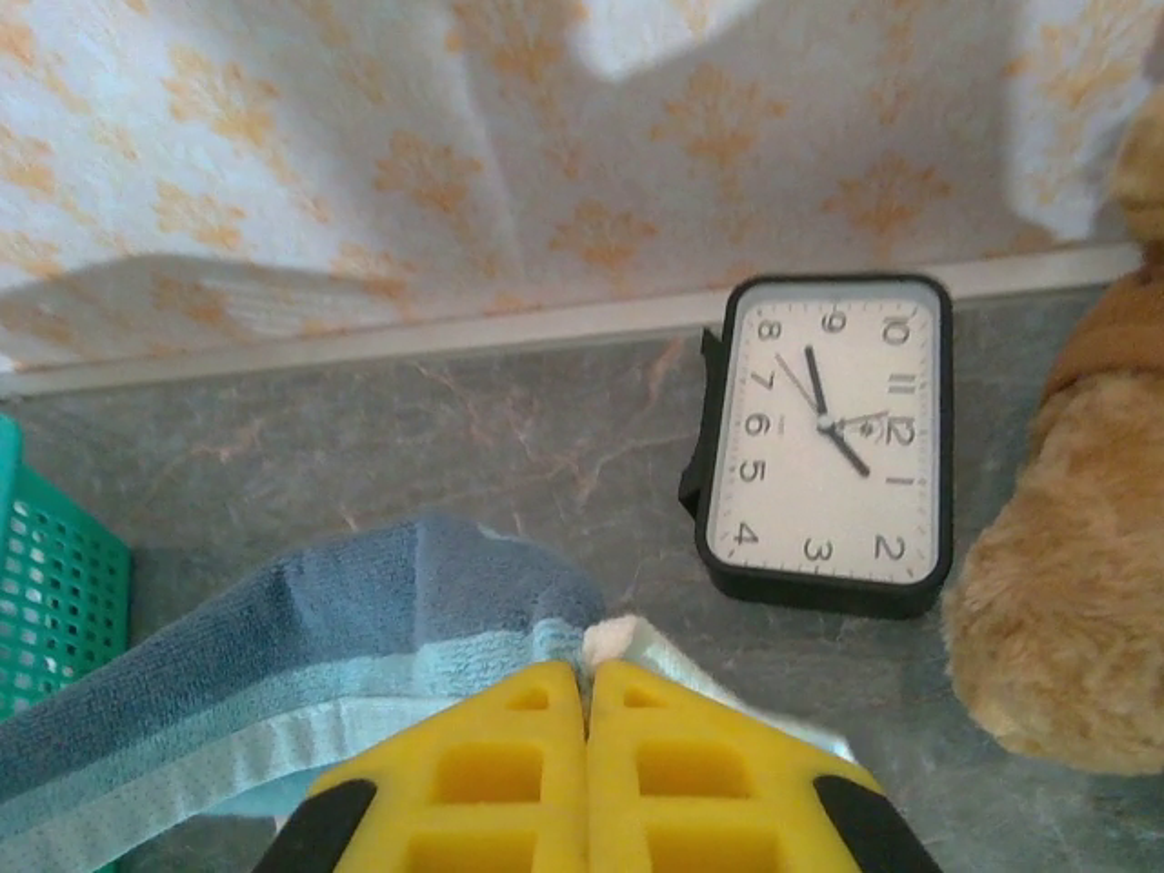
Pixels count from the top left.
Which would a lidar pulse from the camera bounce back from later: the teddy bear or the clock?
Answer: the clock
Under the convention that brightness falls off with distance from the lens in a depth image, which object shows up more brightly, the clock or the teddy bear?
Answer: the teddy bear
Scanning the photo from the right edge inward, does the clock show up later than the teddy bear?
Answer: yes
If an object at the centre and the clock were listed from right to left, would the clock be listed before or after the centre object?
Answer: before
